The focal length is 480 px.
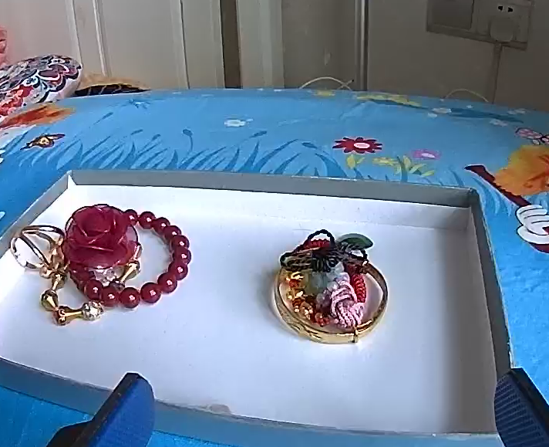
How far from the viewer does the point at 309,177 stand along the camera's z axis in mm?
300

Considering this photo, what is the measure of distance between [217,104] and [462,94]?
1.596ft

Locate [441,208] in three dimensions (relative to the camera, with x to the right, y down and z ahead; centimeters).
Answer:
(10.4, -1.0, 28.6)

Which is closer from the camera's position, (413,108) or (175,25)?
(413,108)

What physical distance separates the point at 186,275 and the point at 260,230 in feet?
0.190

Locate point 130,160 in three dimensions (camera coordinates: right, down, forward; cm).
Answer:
(-13.2, -5.8, 42.0)

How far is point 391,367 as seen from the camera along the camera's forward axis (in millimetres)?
211

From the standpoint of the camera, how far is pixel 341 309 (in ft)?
0.716

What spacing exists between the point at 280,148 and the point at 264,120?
0.065 metres

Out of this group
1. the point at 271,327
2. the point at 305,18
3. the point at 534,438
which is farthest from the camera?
the point at 305,18

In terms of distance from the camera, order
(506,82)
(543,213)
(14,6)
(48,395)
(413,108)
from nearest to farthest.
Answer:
1. (48,395)
2. (543,213)
3. (413,108)
4. (506,82)
5. (14,6)

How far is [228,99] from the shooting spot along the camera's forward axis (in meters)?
0.512

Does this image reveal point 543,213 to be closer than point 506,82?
Yes

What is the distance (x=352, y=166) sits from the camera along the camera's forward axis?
1.241ft

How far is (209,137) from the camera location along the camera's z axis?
44.7cm

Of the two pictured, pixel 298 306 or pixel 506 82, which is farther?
pixel 506 82

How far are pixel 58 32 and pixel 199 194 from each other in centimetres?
98.2

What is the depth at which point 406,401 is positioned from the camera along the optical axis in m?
0.194

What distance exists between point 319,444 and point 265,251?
14.0 centimetres

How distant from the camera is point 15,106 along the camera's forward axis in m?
0.704

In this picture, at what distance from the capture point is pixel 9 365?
19.2 centimetres

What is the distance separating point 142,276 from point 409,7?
684 mm

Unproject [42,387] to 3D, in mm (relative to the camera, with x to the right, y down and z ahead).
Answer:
(-112, 75, 196)
